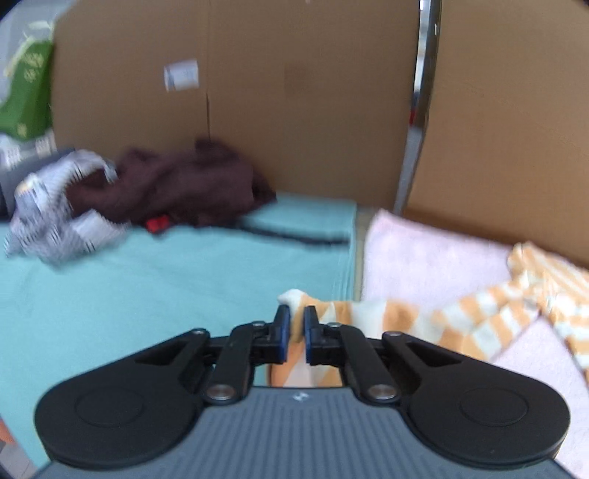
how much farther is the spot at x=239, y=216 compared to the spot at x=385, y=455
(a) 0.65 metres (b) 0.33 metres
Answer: (b)
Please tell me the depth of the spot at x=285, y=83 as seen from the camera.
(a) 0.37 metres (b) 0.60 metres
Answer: (a)
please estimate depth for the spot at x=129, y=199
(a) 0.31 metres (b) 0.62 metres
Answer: (a)
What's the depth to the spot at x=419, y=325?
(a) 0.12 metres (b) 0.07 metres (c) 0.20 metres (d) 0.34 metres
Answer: (c)
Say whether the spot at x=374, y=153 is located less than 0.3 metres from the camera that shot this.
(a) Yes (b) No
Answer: (b)
